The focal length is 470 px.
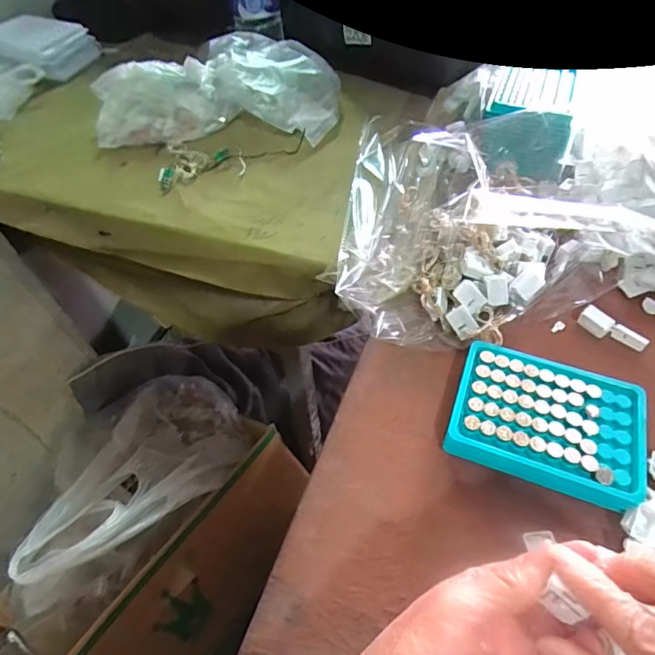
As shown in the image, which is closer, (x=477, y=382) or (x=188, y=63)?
(x=477, y=382)

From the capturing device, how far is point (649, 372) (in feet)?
1.318

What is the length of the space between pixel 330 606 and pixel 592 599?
0.164 m

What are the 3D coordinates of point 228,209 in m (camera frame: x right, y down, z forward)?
(-0.105, -0.125, 0.503)

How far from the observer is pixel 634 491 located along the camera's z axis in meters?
0.317

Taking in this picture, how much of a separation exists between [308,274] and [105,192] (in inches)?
10.90

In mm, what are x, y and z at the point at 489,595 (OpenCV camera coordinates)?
(74, 122, 217)

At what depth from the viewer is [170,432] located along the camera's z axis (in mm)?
672

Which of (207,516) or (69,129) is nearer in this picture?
(207,516)

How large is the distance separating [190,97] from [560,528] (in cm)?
60.8

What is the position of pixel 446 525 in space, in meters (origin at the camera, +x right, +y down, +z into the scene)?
(0.082, 0.138, 0.329)

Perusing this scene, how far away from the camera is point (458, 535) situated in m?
0.324

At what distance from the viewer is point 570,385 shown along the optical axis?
0.366m

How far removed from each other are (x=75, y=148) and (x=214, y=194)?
24.9 centimetres

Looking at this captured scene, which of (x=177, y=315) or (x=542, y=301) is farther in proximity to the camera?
(x=177, y=315)

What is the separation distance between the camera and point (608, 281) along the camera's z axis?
0.404 m

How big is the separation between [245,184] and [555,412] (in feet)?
1.269

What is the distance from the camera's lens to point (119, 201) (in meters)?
0.524

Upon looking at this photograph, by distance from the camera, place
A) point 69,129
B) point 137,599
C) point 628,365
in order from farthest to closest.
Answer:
point 69,129 > point 137,599 > point 628,365

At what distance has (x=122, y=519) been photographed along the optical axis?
0.435 meters

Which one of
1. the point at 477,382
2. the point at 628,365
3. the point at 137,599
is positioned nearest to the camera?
the point at 477,382

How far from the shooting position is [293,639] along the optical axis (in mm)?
291

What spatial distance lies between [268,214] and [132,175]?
0.197 meters
